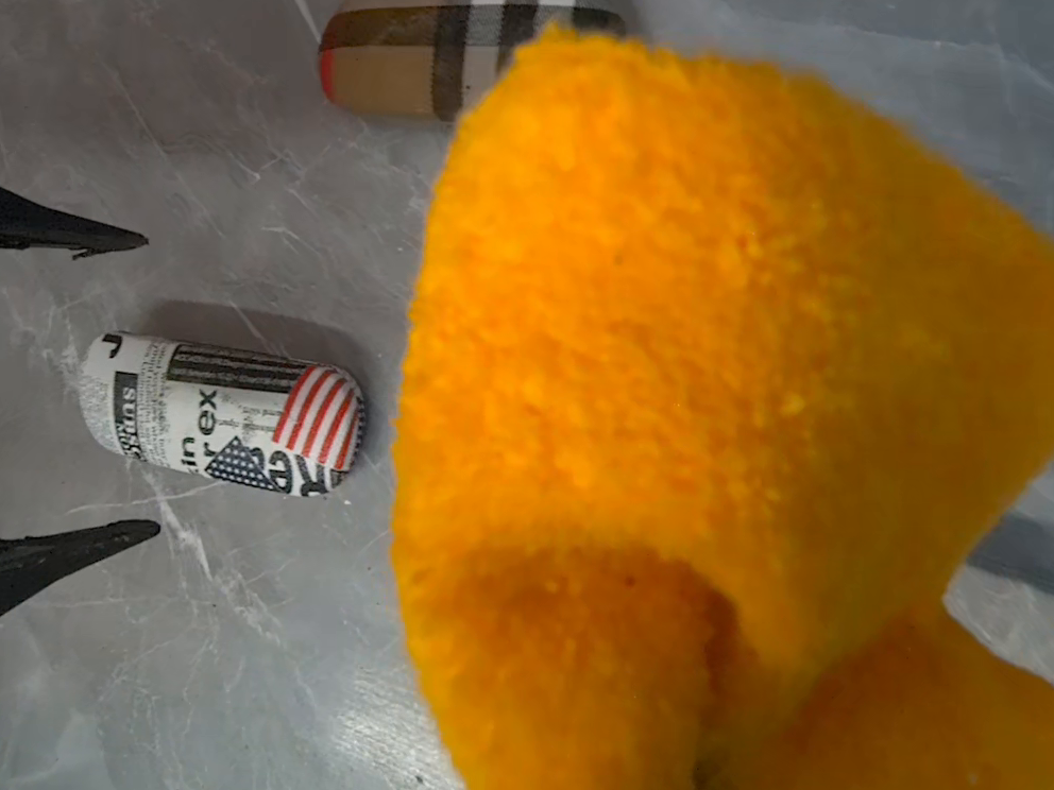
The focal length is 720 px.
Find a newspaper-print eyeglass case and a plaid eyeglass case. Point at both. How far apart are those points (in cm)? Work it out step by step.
Newspaper-print eyeglass case: pixel (225, 416), depth ~ 34.3 cm
Plaid eyeglass case: pixel (447, 46), depth ~ 33.6 cm
Difference across the image ~ 19.6 cm
Depth difference = 34.3 - 33.6 = 0.7 cm
Straight-line distance = sqrt(difference across the image**2 + depth difference**2) = sqrt(19.6**2 + 0.7**2) = 19.6 cm
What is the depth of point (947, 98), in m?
0.314
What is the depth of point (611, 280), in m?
0.061
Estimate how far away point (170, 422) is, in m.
0.350
